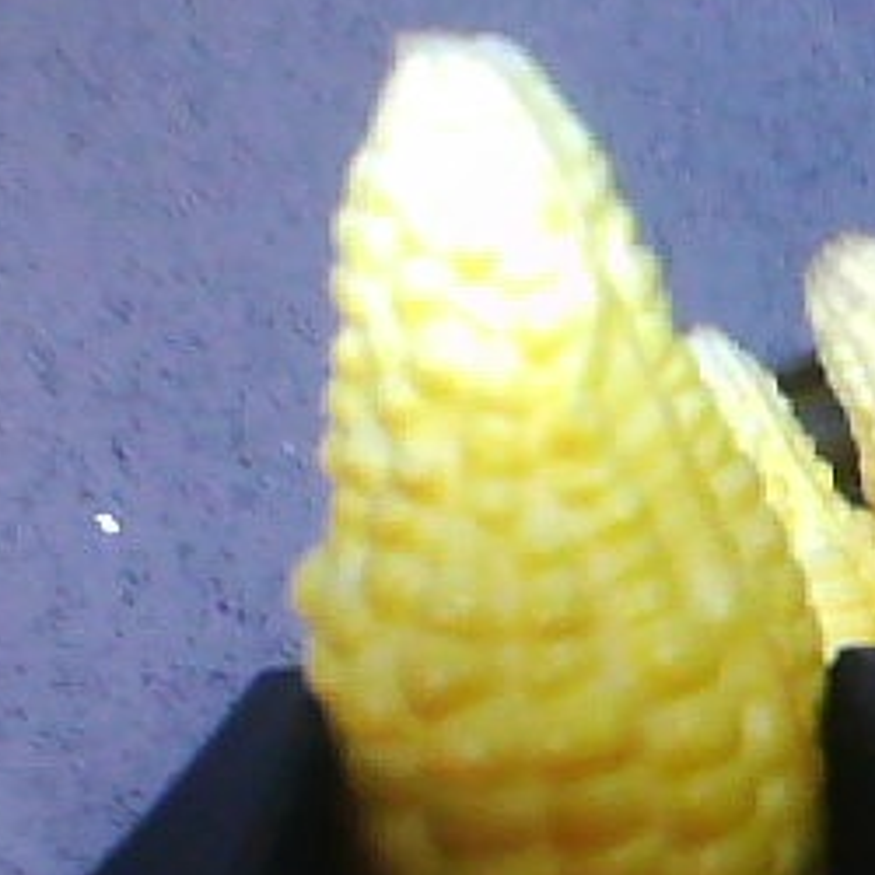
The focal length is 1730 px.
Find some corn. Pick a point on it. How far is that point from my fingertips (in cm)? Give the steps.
Where the fingertips would meet: at (579, 772), depth ~ 12.0 cm
Corn: at (551, 589), depth ~ 10.2 cm
Ahead = object depth - fingertip depth = 10.2 - 12.0 = -1.8 cm
Right of the fingertips ~ -0.2 cm
Down from the fingertips ~ -1.5 cm
Distance = sqrt(ahead**2 + right**2 + down**2) = sqrt((-1.8)**2 + (-0.2)**2 + (-1.5)**2) = 2.4 cm
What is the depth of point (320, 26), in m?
0.491
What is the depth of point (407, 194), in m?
0.103
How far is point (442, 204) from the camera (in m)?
0.102
